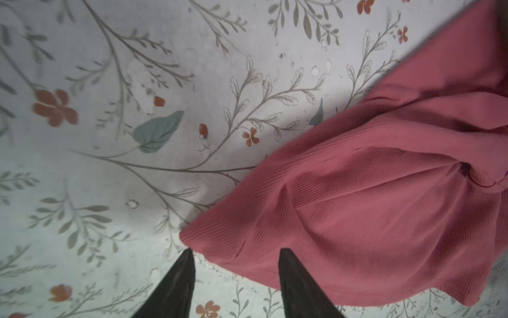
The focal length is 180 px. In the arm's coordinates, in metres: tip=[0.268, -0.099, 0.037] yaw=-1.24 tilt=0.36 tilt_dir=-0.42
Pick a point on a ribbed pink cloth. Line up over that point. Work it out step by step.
Ribbed pink cloth: pixel (381, 195)
Going straight down, the gripper lands at: (230, 236)
Gap right in the picture: about 0.134 m
Gap up in the picture: about 0.008 m
Picture right, in the arm's axes = (cos(yaw), sin(yaw)) = (cos(-1.24), sin(-1.24)) = (0.325, -0.946)
Picture up, in the arm's axes = (-sin(yaw), cos(yaw)) = (0.946, 0.325)
Move = gap right * picture right + gap up * picture up = 0.134 * (0.325, -0.946) + 0.008 * (0.946, 0.325) = (0.051, -0.124) m
Target = tip + move = (0.268, -0.099) + (0.051, -0.124) = (0.319, -0.223) m
Length of the move = sqrt(0.051^2 + (-0.124)^2) = 0.134 m
Lined up already (within 0.02 m)? 0.134 >= 0.02, so no
